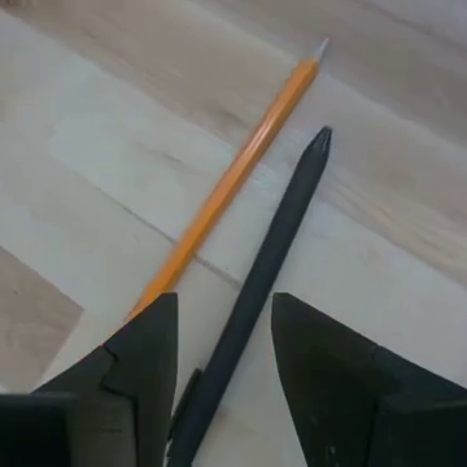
**Question:** Describe the move, relative to the hand, that would put the fingertips at the orange pencil.
**Answer:** 0.035 meters to the right, 0.057 meters up, 0.080 meters forward.

